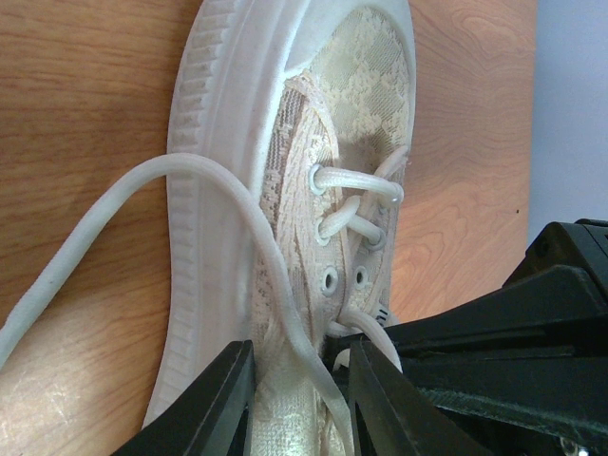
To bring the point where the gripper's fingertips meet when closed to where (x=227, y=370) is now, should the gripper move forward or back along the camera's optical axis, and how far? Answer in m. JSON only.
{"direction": "back", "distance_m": 0.018}

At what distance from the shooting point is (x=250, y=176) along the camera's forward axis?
0.098m

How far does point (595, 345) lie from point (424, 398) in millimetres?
74

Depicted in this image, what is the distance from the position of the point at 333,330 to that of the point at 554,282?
0.066 m

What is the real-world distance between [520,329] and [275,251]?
71 millimetres

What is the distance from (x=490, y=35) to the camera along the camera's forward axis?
1.225 feet

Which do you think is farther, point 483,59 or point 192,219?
point 483,59

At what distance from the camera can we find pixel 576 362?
0.092 meters

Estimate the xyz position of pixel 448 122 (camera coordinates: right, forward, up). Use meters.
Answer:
(0.124, 0.308, 0.090)

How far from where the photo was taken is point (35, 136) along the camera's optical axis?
96mm

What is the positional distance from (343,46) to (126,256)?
9.5 centimetres

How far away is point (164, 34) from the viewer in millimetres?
120

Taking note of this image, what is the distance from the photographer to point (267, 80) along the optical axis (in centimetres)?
9.9

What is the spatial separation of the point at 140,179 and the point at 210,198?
0.076 feet

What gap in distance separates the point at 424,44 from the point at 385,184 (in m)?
0.190

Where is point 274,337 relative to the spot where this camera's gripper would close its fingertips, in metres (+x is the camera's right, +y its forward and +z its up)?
(-0.008, 0.002, 0.006)

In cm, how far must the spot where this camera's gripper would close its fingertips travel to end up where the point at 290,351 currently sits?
0.5

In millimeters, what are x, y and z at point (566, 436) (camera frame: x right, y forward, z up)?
(62, 86, -48)

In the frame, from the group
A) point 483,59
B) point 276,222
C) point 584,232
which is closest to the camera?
point 276,222

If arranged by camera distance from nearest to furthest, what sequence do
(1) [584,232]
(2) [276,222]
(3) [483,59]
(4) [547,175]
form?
(2) [276,222]
(1) [584,232]
(3) [483,59]
(4) [547,175]

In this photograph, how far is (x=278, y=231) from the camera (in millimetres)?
96

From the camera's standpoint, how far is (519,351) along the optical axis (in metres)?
0.101

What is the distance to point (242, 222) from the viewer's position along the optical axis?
9.7 centimetres

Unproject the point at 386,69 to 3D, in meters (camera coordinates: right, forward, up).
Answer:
(0.031, 0.135, 0.058)

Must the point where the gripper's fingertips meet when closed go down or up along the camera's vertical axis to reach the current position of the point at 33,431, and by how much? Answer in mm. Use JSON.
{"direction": "down", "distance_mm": 21}

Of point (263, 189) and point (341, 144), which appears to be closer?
point (263, 189)

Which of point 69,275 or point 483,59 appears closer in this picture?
point 69,275
